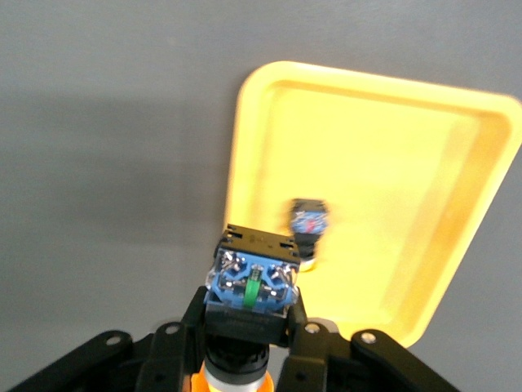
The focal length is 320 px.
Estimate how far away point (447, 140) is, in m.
0.317
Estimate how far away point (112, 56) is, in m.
0.273
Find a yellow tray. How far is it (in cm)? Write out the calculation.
Location: (406, 159)
Opposite edges: (228, 185), (478, 225)
Size in pixels = √((478 - 228)² + (225 - 185)²) = 253 px
True size ≈ 26.4 cm
Depth = focal length · true size / size in pixels = 320 · 26.4 / 253 = 33.4 cm
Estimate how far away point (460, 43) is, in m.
0.279
